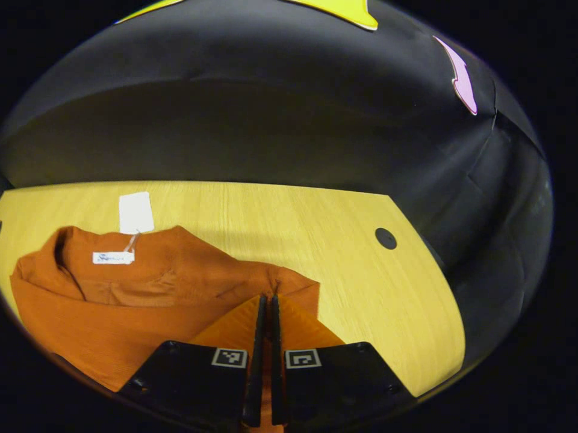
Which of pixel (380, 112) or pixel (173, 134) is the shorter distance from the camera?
pixel (173, 134)
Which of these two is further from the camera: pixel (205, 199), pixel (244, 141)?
pixel (205, 199)
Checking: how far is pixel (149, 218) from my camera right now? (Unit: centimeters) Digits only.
20.7
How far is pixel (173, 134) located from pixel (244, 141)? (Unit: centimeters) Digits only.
9.1
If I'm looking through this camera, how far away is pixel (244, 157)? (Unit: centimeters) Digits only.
24.5
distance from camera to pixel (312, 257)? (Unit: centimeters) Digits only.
25.2
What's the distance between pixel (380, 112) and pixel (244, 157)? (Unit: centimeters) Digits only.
21.0
